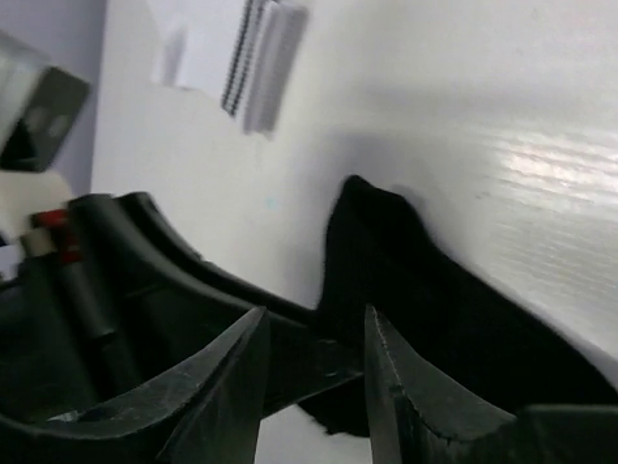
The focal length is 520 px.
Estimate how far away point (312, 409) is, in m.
0.242
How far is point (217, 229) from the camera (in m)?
0.354
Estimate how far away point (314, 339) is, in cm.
20.1
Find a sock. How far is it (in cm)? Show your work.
Position in the image: (384, 264)
Opposite edges: (326, 248), (605, 379)
Size in pixels = sqrt((605 - 326)^2 + (379 - 248)^2) = 308 px
Actual size ≈ 11.6 cm
Distance from the camera = focal length * actual size / size in pixels = 520 * 11.6 / 308 = 19.6 cm
